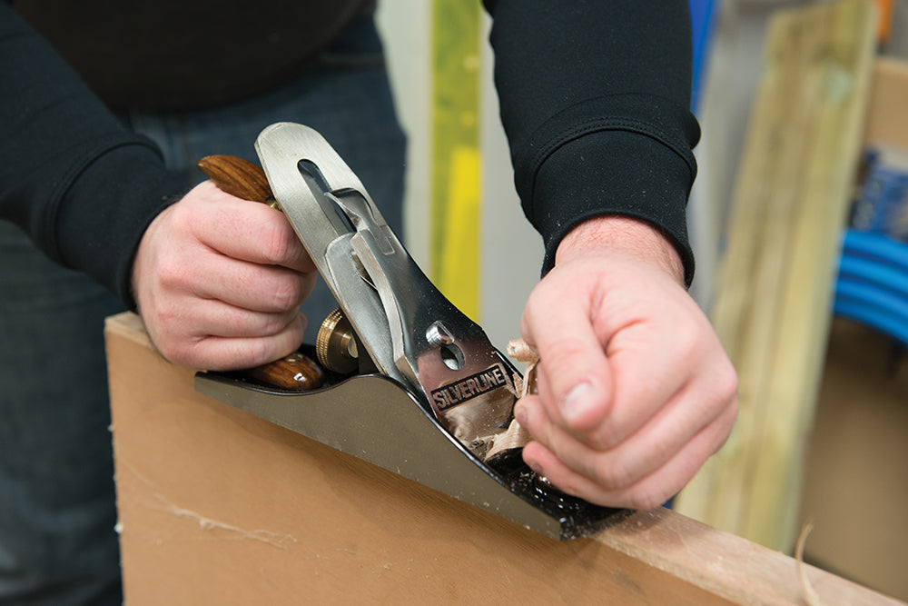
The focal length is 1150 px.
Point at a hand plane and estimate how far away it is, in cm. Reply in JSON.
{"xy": [388, 352], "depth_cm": 49.8}
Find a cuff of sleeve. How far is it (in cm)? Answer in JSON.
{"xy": [113, 213], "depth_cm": 55.7}
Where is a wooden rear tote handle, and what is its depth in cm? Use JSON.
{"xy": [261, 192], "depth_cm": 51.6}
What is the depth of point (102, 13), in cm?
68.7
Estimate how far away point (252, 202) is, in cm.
50.8
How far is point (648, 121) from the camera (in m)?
0.513
